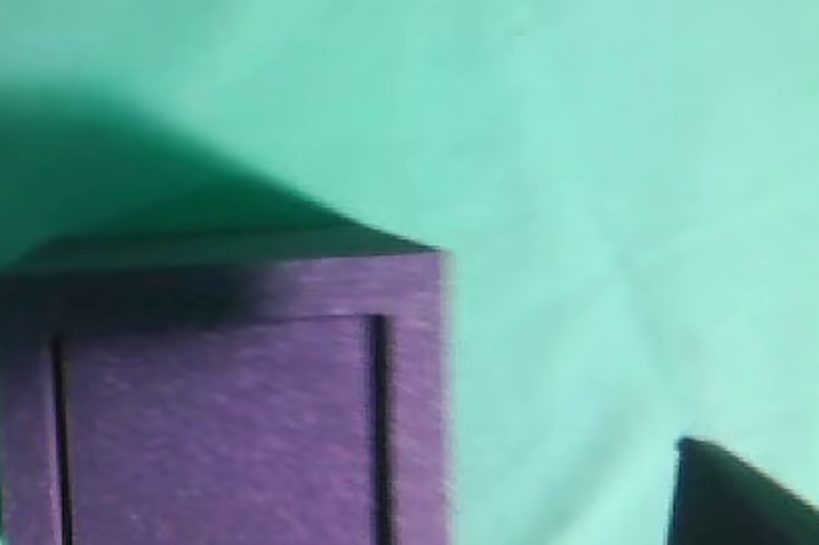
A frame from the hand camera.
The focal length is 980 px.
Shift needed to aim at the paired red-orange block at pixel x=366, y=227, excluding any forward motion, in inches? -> not in view
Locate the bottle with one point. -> not in frame
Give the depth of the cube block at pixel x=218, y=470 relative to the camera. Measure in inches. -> 7.2 inches
